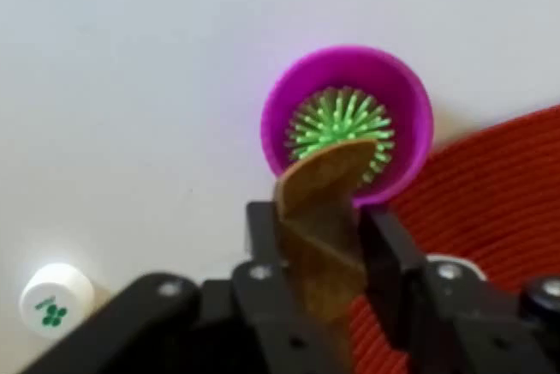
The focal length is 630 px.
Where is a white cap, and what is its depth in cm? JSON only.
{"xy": [59, 294], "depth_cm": 26.9}
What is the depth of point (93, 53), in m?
0.25
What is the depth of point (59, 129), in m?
0.26
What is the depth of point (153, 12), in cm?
24.6
